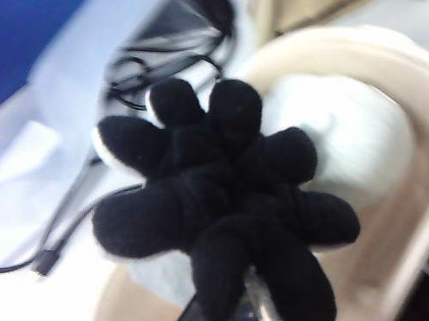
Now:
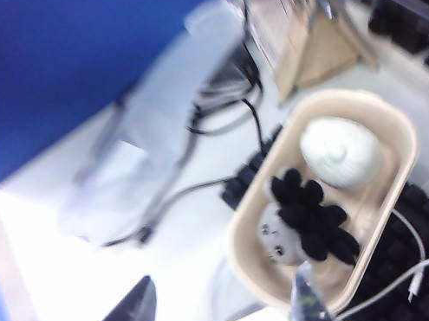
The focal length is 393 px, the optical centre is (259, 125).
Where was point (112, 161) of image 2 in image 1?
[15, 150]
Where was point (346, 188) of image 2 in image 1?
hidden
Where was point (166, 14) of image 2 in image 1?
out of view
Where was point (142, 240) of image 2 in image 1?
[43, 270]
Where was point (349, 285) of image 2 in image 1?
out of view
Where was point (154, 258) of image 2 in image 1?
[56, 298]
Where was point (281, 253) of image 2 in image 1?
out of view
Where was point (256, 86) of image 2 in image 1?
[227, 36]
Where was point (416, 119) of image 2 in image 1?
out of view
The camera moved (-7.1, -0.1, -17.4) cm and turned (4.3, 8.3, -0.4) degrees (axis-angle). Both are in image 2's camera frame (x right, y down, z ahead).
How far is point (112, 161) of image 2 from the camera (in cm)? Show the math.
Match in image 1: (15, 150)
Lens distortion: small
With the camera's turn undone = (15, 150) rotated by (-4.3, -8.3, 0.4) degrees = (-75, 182)
Shift in x = -75 - 112 = -187 px
Pixels from centre = -75 - 259 = -334 px
Depth = (focal length * move right - pixels from centre * move ahead) / shift = (393 * (-7.1) - (-334) * (-17.4)) / (-187) = (-2790.3 - 5811.6) / (-187) = -8601.9 / (-187) = 46.0 cm
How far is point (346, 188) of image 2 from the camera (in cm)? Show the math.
Match in image 1: hidden, so can't triangulate
Depth by eye: about 33.6 cm
